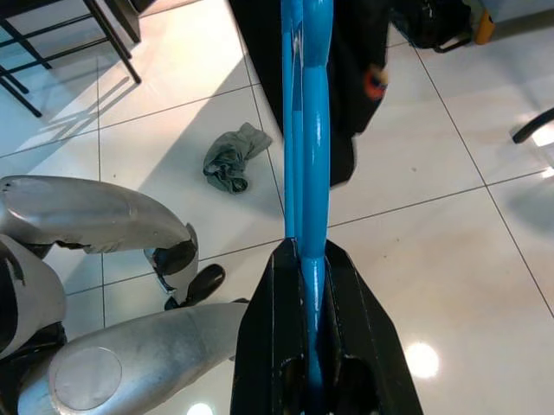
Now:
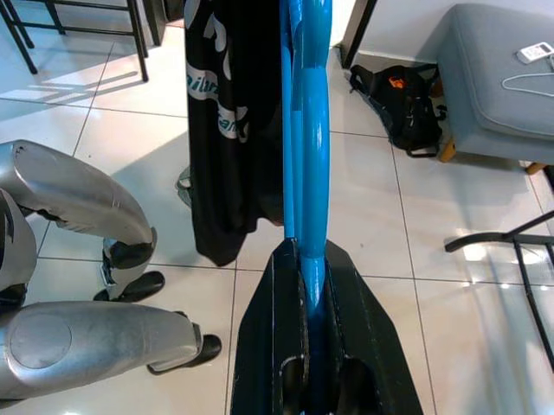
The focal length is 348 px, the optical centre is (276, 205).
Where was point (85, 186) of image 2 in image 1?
[92, 203]
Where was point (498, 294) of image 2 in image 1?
out of view
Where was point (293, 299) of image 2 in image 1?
on the gripper
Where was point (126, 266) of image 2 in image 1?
[175, 270]
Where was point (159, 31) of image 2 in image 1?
[134, 27]
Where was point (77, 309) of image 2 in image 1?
[119, 333]
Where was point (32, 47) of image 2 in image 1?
[27, 91]
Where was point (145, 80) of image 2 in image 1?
[139, 82]
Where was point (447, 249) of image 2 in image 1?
[515, 140]
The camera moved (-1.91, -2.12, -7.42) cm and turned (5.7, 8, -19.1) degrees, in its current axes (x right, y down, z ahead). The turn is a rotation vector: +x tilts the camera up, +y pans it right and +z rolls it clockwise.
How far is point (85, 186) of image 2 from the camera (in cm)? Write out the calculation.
In image 1: (92, 203)
Lens distortion: small
Without the rotation = (92, 203) rotated by (-5.7, -8, 19.1) degrees = (33, 165)
Parallax in x = 33 - 85 = -52 px
Pixels from centre = 33 - 276 = -243 px
Depth = (focal length · move right - pixels from centre · move ahead) / parallax = (348 · (-1.91) - (-243) · (-7.42)) / (-52) = (-664.68 - 1803.06) / (-52) = -2467.74 / (-52) = 47.5 cm
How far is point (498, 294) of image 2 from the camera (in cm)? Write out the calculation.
In image 1: out of view, so can't triangulate
Estimated depth ≈ 101.3 cm
